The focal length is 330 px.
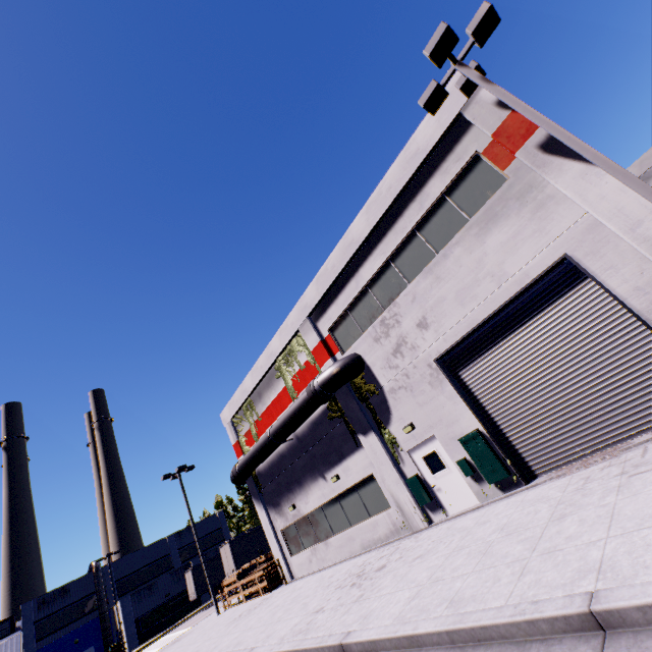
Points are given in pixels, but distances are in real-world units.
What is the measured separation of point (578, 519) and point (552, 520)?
64cm

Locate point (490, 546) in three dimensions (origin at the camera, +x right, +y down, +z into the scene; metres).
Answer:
(3.39, 4.55, 6.72)

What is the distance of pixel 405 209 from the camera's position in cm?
1214

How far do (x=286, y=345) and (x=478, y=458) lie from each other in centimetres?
1050

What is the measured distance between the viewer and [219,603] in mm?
32438

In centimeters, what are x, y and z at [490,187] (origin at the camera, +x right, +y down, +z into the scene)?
(511, -429, 1012)

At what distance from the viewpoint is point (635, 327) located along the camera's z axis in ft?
26.5

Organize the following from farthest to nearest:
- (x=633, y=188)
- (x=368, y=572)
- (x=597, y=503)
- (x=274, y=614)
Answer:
(x=274, y=614) → (x=368, y=572) → (x=633, y=188) → (x=597, y=503)

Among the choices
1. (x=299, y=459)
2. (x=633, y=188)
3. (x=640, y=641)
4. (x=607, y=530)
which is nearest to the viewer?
(x=640, y=641)

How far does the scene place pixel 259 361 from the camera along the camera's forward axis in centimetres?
1939

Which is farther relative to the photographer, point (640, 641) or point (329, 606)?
point (329, 606)

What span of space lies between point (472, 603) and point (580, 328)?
24.1 feet

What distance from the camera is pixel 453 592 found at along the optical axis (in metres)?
5.75

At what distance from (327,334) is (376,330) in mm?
2893

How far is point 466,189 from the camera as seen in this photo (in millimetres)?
10664

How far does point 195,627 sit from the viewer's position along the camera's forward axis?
22891mm

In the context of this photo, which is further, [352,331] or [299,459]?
[299,459]

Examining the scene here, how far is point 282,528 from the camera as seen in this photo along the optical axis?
19.0 metres

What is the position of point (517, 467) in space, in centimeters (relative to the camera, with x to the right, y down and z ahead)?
(582, 430, 993)

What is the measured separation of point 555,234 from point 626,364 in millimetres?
3749

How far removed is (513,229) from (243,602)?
24683 mm

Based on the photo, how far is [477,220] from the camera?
10336 mm

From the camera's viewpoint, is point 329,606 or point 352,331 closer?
point 329,606
